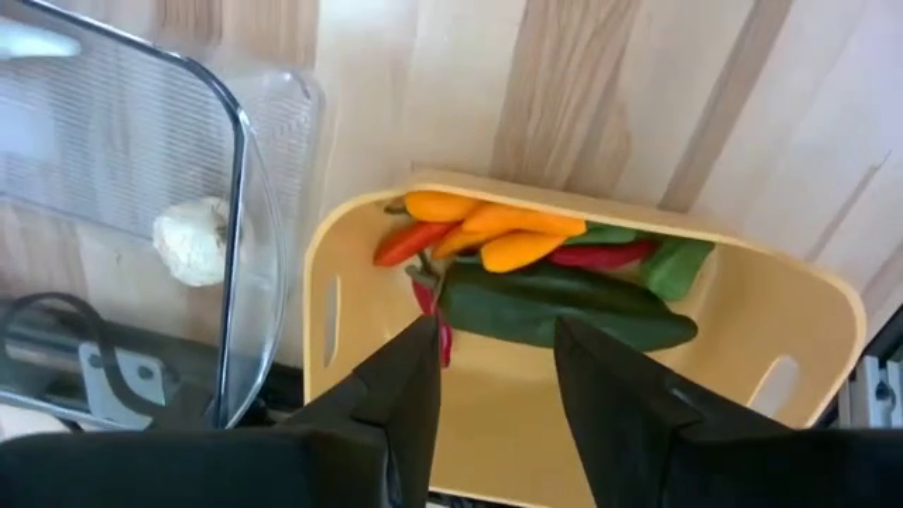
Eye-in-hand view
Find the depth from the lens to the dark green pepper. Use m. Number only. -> 0.222
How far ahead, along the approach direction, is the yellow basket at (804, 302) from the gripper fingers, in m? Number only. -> 0.064
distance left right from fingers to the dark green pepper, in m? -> 0.042 right
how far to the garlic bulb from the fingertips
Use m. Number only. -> 0.171
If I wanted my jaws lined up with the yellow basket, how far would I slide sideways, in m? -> 0.126 right
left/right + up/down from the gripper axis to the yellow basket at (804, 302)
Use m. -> 0.126 right, 0.021 down
